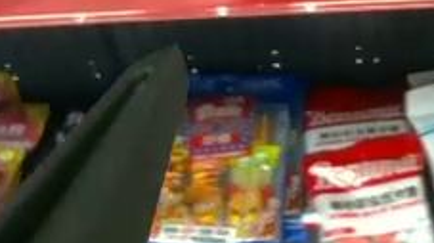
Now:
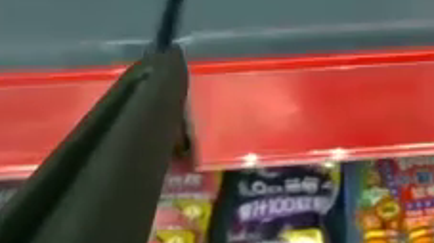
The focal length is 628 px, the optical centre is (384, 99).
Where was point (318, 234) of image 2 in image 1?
hidden
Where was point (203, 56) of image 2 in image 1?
out of view
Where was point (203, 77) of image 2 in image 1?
out of view
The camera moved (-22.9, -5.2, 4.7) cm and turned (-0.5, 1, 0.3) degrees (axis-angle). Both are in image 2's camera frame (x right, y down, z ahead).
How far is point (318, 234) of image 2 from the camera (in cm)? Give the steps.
In image 1: hidden, so can't triangulate
Depth ≈ 60.0 cm
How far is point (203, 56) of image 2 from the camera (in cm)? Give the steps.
In image 1: out of view, so can't triangulate
Depth ≈ 22.0 cm
